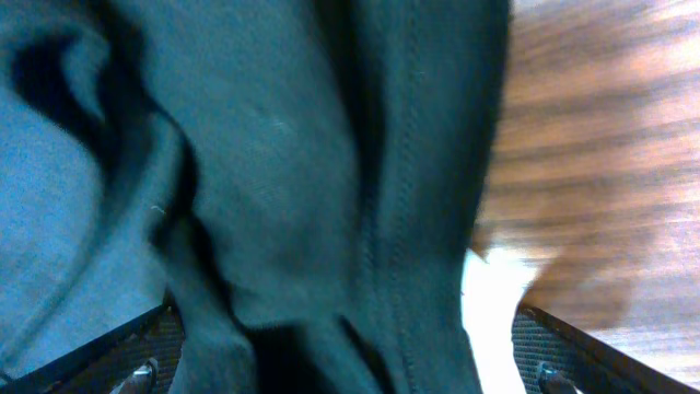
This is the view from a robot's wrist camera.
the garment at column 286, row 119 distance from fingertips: 2.2 in
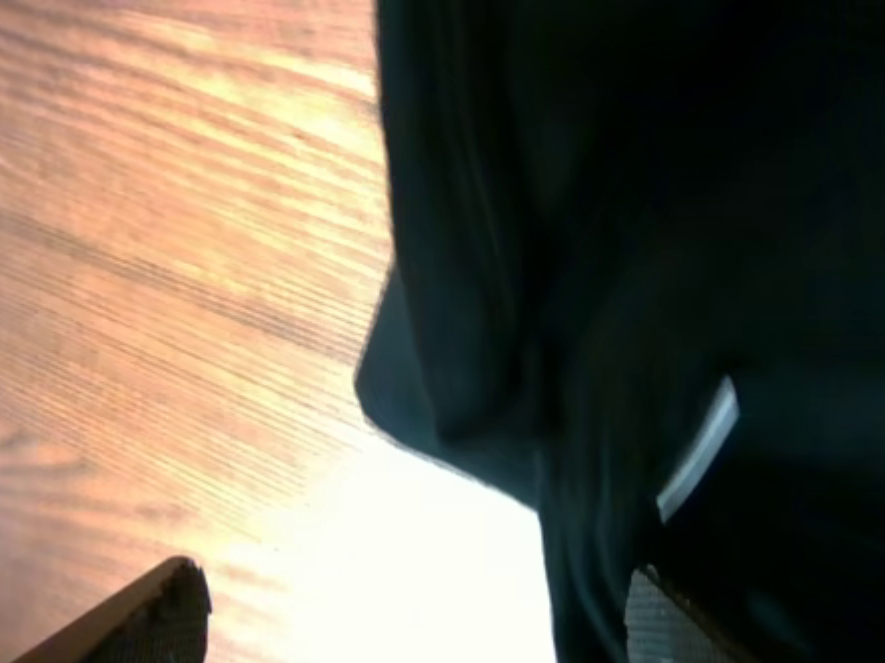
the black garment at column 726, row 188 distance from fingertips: 4.6 in
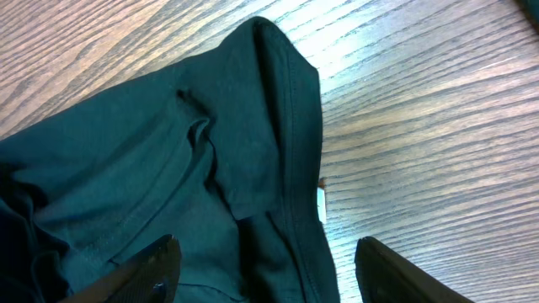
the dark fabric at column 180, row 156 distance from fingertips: 4.7 in
